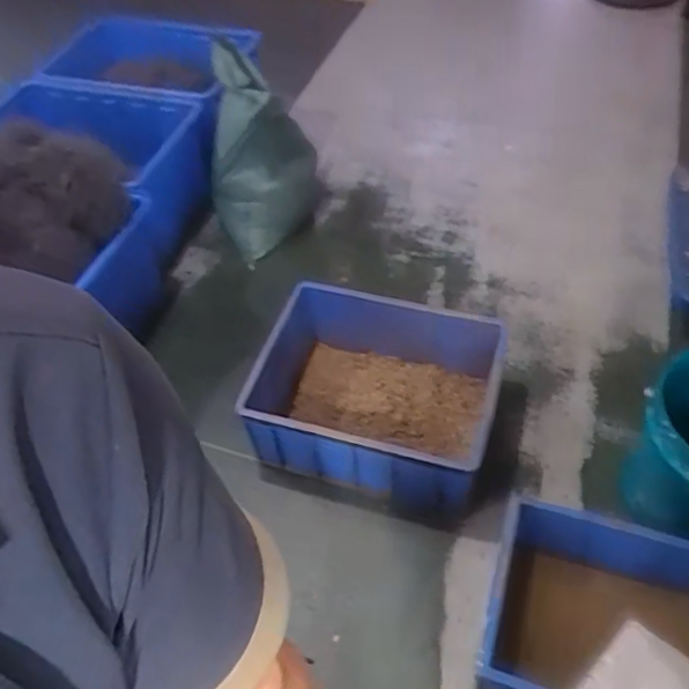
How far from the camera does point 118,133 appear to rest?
6.393ft

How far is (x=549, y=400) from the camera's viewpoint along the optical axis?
5.619ft

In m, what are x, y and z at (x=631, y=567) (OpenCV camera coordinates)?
(0.587, 0.455, 1.338)

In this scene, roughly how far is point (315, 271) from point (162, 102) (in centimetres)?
64.2

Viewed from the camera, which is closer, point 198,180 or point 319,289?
point 319,289

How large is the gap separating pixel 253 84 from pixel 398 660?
1.376 meters

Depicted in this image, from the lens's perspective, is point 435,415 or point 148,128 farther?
point 148,128

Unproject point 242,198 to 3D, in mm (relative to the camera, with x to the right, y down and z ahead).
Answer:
(-298, -426, 1907)

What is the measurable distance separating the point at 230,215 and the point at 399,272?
1.743 ft

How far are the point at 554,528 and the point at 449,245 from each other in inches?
39.88

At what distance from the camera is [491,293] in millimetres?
1918

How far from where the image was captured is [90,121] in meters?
1.961

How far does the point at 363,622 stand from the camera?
1.333m

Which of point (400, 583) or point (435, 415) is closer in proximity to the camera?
point (400, 583)

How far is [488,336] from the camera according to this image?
1483mm

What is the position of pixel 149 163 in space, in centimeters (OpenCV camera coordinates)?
(-58.2, -54.1, 195.8)

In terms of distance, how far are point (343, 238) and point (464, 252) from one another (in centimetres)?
38.2

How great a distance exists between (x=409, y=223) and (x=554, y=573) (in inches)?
47.32

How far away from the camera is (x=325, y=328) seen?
5.614ft

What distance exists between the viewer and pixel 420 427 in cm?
159.1

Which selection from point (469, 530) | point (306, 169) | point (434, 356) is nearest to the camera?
point (469, 530)

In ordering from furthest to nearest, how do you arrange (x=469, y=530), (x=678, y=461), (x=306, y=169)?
1. (x=306, y=169)
2. (x=469, y=530)
3. (x=678, y=461)

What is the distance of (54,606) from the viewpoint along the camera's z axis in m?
0.210
